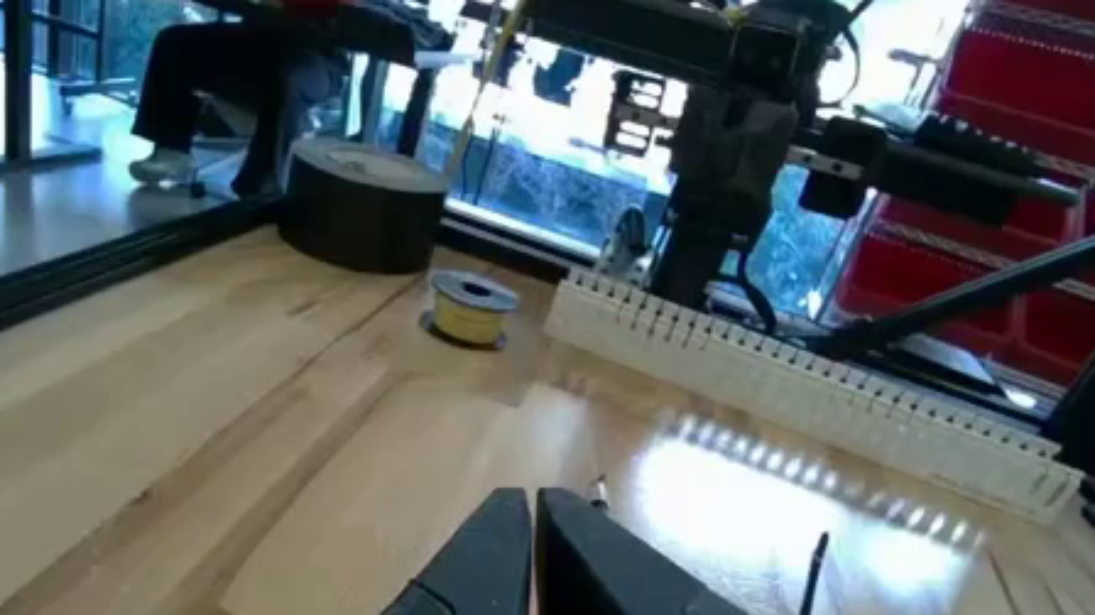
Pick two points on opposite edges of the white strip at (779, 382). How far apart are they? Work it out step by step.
Actual size ~ 43.5 cm
Edges: (554, 300), (1073, 491)
Size in pixels = sqrt((1073 - 554)**2 + (491 - 300)**2) = 553 px
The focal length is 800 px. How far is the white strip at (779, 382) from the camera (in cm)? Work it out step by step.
Depth = focal length * actual size / size in pixels = 800 * 43.5 / 553 = 62.9 cm
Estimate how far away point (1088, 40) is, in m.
3.242
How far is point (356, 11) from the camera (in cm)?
250.0
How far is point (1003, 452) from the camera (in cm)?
62.0
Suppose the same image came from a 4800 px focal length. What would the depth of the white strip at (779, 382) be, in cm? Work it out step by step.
Depth = focal length * actual size / size in pixels = 4800 * 43.5 / 553 = 377.6 cm
